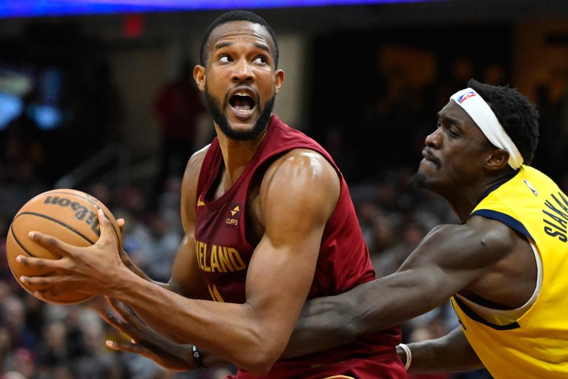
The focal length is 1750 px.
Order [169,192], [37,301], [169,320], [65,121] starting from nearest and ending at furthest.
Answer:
[169,320] → [37,301] → [169,192] → [65,121]

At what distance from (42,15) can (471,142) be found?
18006 mm

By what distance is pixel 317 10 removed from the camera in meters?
21.8

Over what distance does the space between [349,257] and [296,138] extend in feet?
1.71

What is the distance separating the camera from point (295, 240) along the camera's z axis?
634 centimetres

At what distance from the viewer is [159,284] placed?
798cm

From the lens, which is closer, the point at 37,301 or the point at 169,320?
the point at 169,320

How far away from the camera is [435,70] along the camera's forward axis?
2569 centimetres

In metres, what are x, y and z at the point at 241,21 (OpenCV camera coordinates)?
(-0.17, -0.67, 7.03)

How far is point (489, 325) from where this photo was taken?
7336 mm

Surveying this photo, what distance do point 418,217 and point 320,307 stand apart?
11.6m

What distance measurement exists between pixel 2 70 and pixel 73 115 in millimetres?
2659

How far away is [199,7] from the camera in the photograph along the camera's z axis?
22.4 meters

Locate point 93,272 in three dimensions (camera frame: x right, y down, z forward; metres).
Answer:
(-0.65, 0.28, 5.94)

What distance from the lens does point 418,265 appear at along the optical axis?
6937mm

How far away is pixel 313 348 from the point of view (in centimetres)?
661

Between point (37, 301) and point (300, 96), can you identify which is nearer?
point (37, 301)

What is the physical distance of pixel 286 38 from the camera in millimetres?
25578

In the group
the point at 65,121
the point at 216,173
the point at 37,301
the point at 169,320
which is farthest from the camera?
the point at 65,121

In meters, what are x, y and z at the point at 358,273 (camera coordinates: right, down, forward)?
(0.30, 0.34, 6.99)

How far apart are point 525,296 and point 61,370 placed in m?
9.82

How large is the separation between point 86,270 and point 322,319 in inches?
42.5

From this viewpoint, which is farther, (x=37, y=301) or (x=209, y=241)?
(x=37, y=301)
